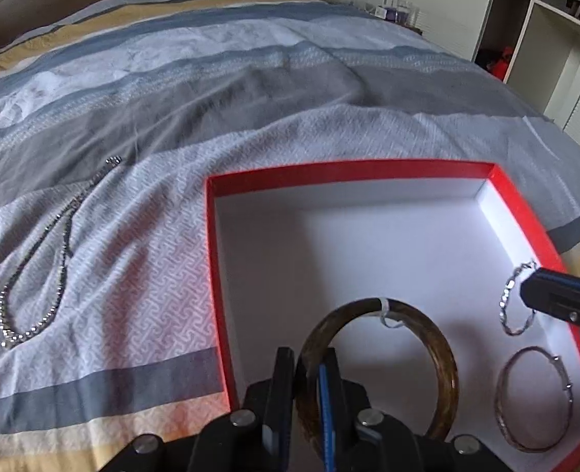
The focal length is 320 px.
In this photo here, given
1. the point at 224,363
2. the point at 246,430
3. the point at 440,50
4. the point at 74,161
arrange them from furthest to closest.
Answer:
the point at 440,50, the point at 74,161, the point at 224,363, the point at 246,430

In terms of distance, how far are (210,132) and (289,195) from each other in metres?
0.127

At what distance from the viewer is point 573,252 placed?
19.3 centimetres

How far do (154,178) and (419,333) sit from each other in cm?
21.1

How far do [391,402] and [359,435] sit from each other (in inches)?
3.01

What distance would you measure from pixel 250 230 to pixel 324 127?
0.124 m

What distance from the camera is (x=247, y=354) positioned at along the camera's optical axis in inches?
5.69

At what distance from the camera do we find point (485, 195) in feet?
0.690

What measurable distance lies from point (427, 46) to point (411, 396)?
0.696 m

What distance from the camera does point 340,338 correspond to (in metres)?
0.152

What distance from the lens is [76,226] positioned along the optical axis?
0.199 m

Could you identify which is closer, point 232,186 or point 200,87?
point 232,186

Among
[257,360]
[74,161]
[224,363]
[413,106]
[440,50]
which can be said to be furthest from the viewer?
[440,50]

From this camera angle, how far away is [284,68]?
0.373 meters

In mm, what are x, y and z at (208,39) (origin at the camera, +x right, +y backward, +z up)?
(-156, -499, 374)

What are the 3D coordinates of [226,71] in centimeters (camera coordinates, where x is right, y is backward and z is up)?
(-8.3, -36.4, 21.4)

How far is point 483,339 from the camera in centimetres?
15.5

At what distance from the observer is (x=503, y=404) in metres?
0.129

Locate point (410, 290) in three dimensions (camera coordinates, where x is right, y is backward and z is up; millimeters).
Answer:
(70, -172, -31)

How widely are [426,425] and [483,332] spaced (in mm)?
70

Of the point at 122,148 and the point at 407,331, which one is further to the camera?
the point at 122,148

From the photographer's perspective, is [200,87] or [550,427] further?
[200,87]

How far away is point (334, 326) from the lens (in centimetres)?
11.4
